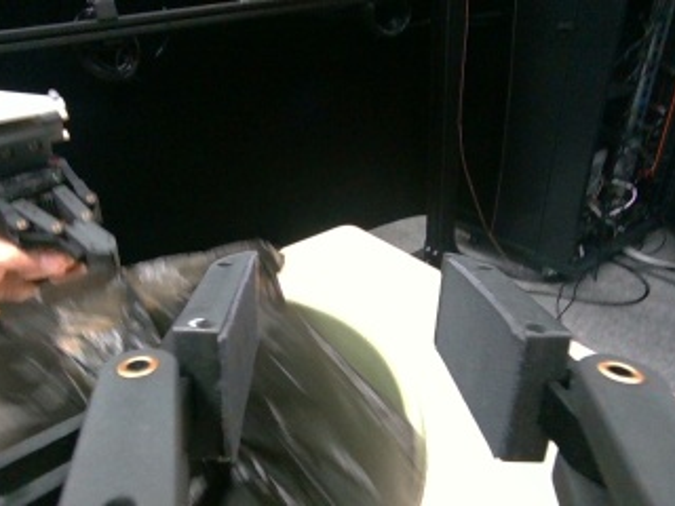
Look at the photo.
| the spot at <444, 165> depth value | 1.61m |
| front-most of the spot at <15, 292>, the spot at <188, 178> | The spot at <15, 292> |
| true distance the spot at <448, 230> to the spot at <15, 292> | 1.58m |
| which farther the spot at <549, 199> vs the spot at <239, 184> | The spot at <549, 199> |
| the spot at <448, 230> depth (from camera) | 1.76m |
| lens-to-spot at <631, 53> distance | 1.51m |
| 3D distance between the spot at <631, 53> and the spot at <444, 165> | 0.65m |
